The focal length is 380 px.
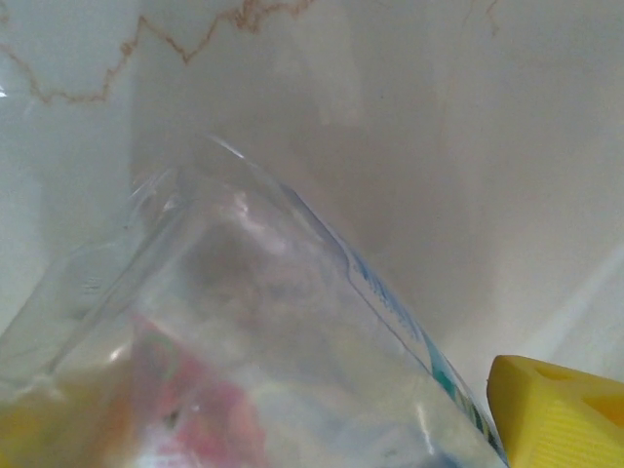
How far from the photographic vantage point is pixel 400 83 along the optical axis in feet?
0.298

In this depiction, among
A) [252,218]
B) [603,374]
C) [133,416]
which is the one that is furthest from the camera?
[603,374]

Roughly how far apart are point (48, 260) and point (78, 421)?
40mm

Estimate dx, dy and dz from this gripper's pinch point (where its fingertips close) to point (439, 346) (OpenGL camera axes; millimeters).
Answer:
(43, -5, -41)

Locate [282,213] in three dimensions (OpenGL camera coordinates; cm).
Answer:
(-0.7, 0.5, -9.4)

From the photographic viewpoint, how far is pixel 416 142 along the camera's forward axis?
98 mm

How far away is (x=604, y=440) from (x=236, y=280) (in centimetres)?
6.9

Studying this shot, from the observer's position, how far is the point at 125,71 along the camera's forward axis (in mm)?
77

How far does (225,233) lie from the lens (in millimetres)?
86

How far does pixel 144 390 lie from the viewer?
0.068 m

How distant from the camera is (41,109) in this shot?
0.076 metres

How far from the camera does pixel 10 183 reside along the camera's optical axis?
80mm

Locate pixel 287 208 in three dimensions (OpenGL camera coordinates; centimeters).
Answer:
(-0.6, 0.6, -9.5)

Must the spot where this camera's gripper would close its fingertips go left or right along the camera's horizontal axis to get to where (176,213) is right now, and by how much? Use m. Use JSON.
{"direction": "left", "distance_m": 0.033}

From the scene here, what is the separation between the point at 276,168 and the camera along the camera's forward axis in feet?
0.304

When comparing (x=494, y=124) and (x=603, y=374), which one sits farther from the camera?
(x=603, y=374)

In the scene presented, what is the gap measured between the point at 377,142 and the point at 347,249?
2.9 cm

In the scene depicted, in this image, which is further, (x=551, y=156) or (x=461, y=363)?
(x=461, y=363)

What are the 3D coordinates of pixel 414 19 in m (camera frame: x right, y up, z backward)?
(0.023, 0.048, -0.085)

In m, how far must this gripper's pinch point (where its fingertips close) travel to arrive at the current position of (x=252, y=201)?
0.045

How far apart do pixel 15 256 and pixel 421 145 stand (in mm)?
101

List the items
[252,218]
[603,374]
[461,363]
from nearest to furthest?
[252,218], [461,363], [603,374]

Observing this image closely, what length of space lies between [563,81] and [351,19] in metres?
0.061

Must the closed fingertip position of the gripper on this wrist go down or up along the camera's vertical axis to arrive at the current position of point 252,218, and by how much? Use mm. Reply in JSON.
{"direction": "up", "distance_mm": 38}

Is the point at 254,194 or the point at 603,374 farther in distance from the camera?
the point at 603,374

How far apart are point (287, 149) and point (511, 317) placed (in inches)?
4.07

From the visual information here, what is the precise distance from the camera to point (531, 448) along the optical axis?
7.6 centimetres
